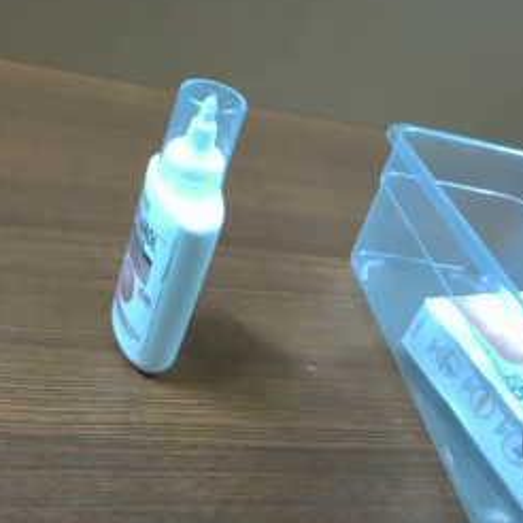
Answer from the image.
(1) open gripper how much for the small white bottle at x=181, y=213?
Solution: 0.037m.
